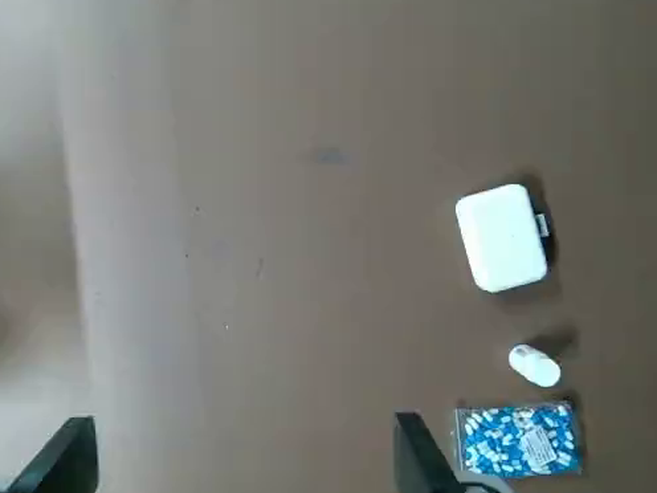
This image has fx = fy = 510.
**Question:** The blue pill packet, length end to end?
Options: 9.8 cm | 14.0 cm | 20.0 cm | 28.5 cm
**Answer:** 14.0 cm

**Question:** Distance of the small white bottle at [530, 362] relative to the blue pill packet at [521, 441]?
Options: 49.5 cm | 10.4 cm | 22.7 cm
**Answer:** 10.4 cm

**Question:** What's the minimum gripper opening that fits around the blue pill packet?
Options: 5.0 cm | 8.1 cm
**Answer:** 8.1 cm

